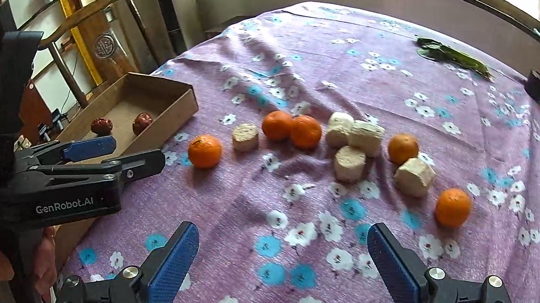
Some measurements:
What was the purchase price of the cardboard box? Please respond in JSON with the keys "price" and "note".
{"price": null, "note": "The price cannot be determined from the photo."}
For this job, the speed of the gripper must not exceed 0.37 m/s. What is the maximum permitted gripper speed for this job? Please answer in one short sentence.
The maximum permitted gripper speed is 0.37 m/s.
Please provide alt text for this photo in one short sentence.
Orange fruits and pale chunks rest on a purple floral tablecloth beside a cardboard box, with gripper jaws in the foreground.
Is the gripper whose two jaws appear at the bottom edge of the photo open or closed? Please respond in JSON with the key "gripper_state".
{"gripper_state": "open"}
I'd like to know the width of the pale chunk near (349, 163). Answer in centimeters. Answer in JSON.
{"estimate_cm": 3}
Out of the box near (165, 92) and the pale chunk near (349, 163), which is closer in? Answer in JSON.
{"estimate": "pale chunk"}
